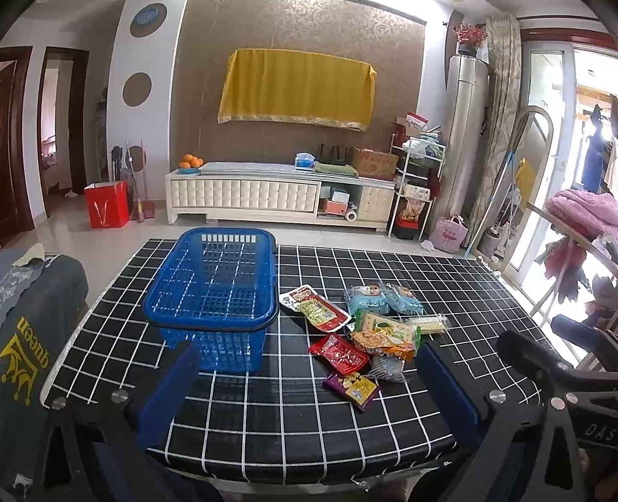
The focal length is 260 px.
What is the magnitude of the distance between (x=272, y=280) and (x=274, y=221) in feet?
5.060

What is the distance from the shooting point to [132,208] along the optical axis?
1.772 m

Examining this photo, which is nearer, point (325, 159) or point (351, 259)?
point (351, 259)

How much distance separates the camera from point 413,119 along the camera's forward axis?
1768 millimetres

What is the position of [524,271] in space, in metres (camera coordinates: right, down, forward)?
(1.731, 0.131, 1.504)

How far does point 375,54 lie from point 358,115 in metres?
0.621

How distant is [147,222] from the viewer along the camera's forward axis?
1.759 meters

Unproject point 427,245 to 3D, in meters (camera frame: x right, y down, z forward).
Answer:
(0.942, -0.054, 1.890)

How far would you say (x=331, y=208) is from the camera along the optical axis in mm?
1883

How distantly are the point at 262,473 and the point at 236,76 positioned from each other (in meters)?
2.121

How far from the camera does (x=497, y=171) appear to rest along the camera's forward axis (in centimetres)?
163.3

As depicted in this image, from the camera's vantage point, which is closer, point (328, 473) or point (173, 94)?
point (328, 473)

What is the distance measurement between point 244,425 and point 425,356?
28.4cm

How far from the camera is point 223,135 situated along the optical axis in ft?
6.003

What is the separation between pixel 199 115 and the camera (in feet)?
5.657

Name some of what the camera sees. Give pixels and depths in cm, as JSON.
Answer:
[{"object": "empty blue basket", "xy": [211, 295], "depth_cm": 49.5}, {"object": "tabletop", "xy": [448, 287], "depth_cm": 62.7}]

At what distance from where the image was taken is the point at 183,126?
1745mm
